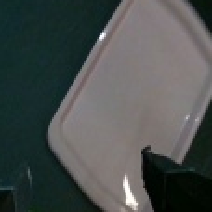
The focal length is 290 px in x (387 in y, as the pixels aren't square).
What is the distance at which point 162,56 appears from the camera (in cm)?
34.6

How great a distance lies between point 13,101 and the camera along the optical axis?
0.29 meters

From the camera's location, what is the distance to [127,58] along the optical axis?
1.094 ft

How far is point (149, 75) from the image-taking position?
0.34m

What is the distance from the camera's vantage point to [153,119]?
336mm

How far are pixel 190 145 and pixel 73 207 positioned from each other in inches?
5.77

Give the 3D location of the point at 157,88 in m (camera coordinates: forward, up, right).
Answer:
(0.340, 0.015, 0.058)

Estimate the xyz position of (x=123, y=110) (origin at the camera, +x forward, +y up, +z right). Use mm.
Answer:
(328, -4, 19)

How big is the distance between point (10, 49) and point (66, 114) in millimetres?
77

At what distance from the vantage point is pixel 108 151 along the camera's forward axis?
0.32m

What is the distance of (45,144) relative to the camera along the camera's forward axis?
0.30 m

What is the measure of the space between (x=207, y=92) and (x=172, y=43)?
60 mm

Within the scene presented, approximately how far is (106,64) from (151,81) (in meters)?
0.05

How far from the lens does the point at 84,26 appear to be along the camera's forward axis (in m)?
0.32
